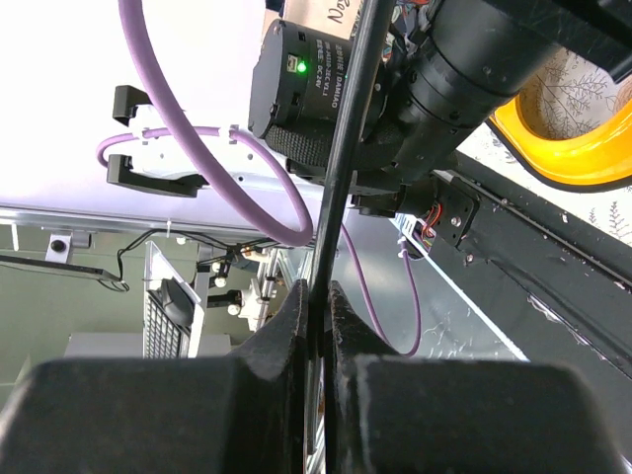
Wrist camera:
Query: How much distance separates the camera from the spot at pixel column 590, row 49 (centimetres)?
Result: 14.6 cm
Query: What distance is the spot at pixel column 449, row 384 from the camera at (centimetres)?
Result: 3.2 cm
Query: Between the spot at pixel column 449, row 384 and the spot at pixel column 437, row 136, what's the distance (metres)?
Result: 0.195 m
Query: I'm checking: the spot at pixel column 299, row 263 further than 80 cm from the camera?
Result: yes
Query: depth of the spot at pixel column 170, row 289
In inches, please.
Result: 27.7 in
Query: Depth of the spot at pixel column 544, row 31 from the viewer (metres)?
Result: 0.141 m
